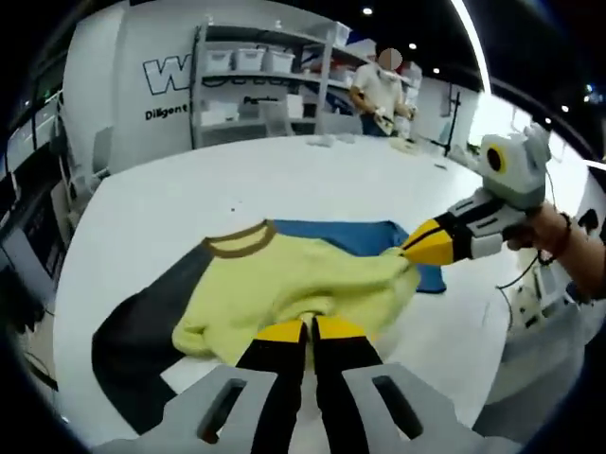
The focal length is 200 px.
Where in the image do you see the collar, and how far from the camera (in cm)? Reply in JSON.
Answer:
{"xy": [237, 239], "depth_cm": 33.7}

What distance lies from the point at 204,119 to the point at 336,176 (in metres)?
1.63

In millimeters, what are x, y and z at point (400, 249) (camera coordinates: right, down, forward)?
(91, 22, 182)

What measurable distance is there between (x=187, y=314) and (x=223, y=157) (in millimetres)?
642

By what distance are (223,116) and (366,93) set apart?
1.36 m

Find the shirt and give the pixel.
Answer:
[284, 288]

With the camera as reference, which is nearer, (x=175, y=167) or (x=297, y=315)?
(x=297, y=315)

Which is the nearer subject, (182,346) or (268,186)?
(182,346)

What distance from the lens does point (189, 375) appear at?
150 millimetres

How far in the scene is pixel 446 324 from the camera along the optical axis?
0.23m

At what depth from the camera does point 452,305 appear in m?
0.26

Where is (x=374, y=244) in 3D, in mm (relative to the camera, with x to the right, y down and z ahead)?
(126, 33, 363)

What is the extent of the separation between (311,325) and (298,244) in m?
0.24

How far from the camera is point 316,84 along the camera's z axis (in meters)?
2.44

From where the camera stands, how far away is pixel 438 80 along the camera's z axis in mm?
3307

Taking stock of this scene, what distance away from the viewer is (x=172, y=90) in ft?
4.87

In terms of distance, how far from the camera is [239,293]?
25.3 cm

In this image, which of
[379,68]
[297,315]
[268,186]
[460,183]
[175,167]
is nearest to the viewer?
[297,315]

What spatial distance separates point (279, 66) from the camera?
1.61 m

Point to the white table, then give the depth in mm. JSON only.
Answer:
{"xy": [189, 199], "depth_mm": 436}
